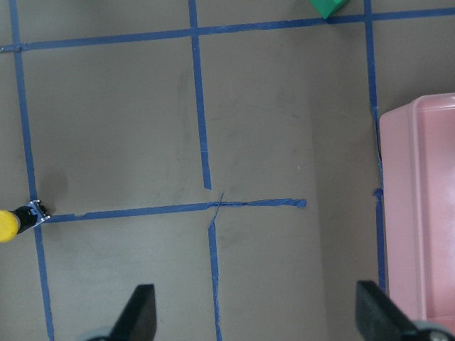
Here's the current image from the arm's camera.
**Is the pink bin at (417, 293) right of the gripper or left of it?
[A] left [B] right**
B

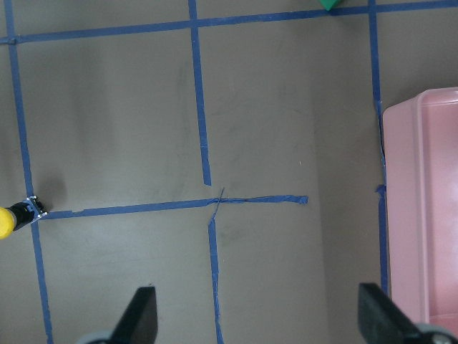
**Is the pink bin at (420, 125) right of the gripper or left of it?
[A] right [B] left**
A

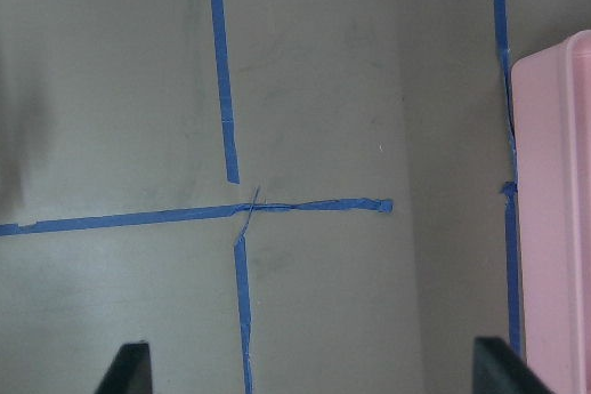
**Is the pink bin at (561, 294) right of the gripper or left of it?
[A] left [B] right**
B

